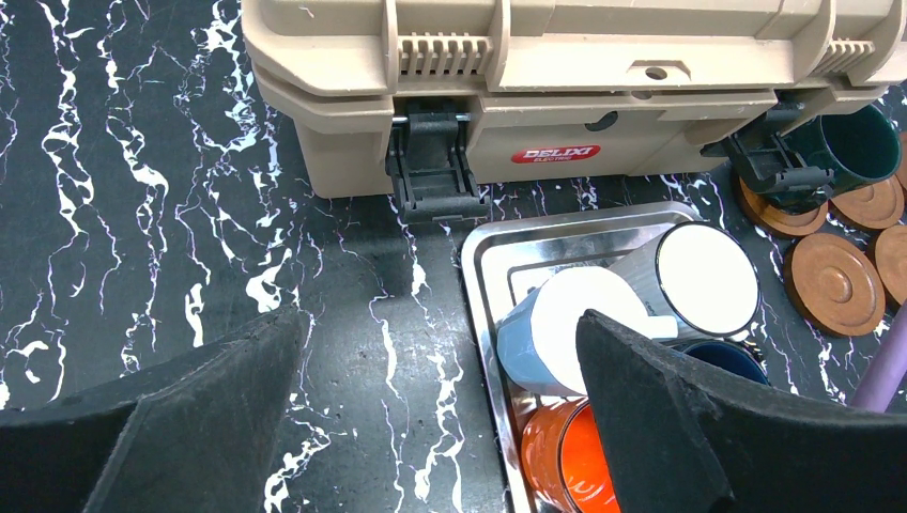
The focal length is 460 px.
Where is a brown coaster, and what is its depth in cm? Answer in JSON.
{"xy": [832, 282], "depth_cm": 47.1}
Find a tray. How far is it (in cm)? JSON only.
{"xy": [521, 250], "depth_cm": 42.3}
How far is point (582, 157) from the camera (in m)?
0.398
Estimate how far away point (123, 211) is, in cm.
36.8
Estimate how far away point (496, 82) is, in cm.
23.7
